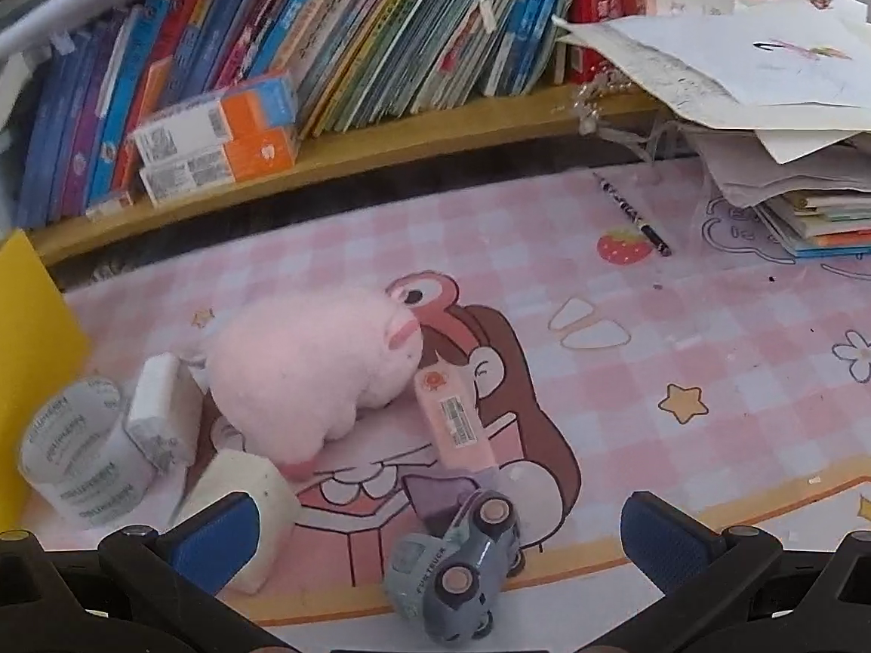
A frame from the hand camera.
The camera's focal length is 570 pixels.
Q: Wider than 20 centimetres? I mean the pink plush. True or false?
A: False
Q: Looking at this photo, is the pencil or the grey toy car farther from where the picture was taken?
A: The pencil
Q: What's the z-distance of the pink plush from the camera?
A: Approx. 25.1 centimetres
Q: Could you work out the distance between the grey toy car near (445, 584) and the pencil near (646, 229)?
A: Approx. 29.5 centimetres
